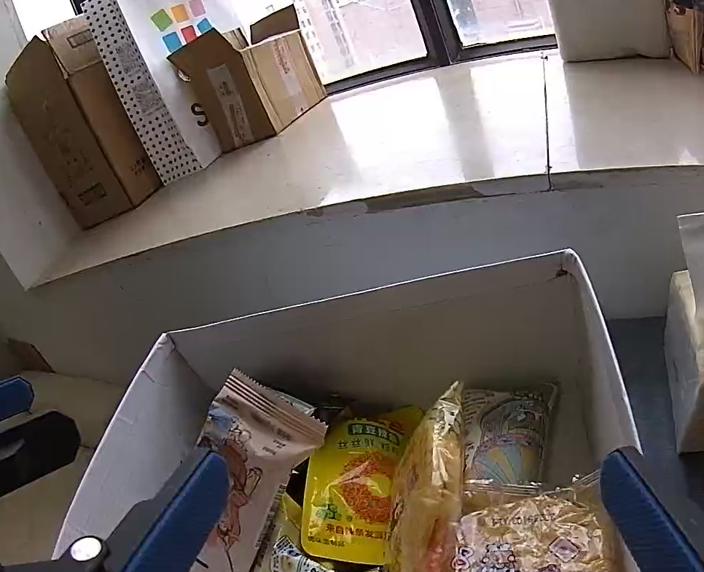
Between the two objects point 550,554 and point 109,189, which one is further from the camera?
point 109,189

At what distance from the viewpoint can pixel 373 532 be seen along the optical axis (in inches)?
8.67

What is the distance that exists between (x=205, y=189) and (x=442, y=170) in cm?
37.8

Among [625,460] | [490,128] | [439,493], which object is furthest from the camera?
[490,128]

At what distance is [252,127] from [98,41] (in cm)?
34.1

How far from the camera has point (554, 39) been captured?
64.9 centimetres

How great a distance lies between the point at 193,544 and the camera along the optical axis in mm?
84

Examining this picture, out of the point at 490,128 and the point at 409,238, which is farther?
the point at 490,128

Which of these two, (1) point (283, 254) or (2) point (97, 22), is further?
(2) point (97, 22)

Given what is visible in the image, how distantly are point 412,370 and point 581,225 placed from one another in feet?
0.518

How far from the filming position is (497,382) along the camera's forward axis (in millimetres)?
275

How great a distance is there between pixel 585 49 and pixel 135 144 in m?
0.745

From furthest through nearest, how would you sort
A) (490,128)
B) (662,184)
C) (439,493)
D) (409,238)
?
(490,128)
(409,238)
(662,184)
(439,493)

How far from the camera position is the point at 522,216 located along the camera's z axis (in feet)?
0.992

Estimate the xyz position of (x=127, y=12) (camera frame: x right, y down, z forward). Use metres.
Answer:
(-0.382, -0.452, 0.571)

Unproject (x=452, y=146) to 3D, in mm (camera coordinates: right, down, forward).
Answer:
(86, -125, 376)

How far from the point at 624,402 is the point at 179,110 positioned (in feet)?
2.496

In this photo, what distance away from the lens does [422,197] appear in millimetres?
326

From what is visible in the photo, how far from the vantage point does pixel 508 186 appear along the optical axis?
0.295m

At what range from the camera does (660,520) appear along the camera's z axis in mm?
63

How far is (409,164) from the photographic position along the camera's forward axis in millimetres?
375

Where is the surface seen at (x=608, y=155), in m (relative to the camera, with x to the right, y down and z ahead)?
(0.178, -0.097, 0.272)

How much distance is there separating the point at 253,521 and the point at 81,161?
76.1 centimetres
